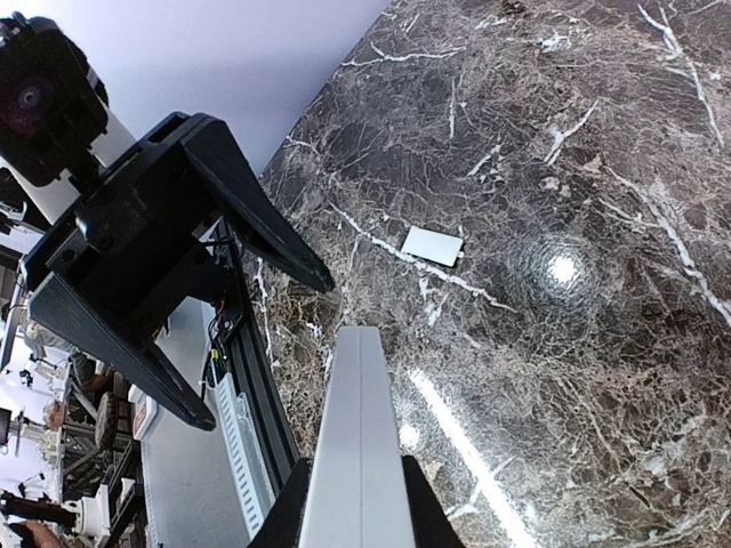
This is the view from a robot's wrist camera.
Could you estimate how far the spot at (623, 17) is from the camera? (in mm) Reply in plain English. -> The spot at (623, 17) lies at roughly 237 millimetres from the camera.
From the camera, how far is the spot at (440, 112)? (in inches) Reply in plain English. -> From the lens, the spot at (440, 112) is about 14.8 inches away.
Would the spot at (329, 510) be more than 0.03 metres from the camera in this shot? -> Yes
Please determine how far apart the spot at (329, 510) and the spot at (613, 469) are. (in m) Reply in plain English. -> Taking depth into account, the spot at (329, 510) and the spot at (613, 469) are 0.194 metres apart.
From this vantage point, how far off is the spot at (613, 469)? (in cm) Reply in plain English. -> Relative to the camera, the spot at (613, 469) sits at a depth of 16.6 centimetres.
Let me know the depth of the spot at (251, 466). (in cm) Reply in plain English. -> The camera is separated from the spot at (251, 466) by 39.9 centimetres.
